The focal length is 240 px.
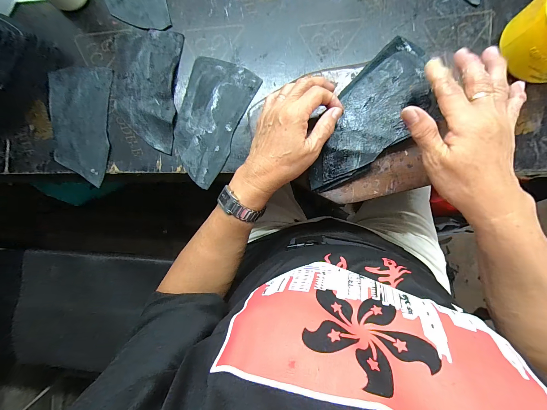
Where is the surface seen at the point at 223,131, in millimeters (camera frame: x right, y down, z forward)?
(-69, -102, 338)

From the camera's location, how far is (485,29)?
0.32 meters

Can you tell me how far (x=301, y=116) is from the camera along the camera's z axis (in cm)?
25.8

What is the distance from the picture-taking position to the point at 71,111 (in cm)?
33.9

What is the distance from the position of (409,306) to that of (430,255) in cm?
29.7

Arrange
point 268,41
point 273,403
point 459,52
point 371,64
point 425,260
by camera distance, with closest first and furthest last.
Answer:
point 273,403 → point 459,52 → point 371,64 → point 268,41 → point 425,260

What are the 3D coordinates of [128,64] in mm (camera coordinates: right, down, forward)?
(-204, -198, 342)

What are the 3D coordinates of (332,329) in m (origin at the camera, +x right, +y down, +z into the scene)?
(0.044, 0.092, 0.180)

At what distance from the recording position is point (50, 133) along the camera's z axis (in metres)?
0.34

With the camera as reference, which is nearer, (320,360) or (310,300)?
(320,360)

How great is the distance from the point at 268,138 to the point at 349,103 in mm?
111

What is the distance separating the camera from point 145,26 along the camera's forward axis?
1.127ft

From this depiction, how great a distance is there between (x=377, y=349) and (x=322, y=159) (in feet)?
0.66

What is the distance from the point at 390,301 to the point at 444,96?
0.20 metres

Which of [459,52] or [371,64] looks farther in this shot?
[371,64]

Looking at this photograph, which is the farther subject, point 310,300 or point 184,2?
point 184,2

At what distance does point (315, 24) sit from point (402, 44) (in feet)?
0.39

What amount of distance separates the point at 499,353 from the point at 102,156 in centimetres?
46.4

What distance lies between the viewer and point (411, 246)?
442 millimetres

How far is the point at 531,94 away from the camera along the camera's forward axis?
1.028 ft

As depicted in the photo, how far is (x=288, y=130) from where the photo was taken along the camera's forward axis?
0.848ft

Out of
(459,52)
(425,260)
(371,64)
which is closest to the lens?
(459,52)

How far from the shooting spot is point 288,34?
0.34 meters
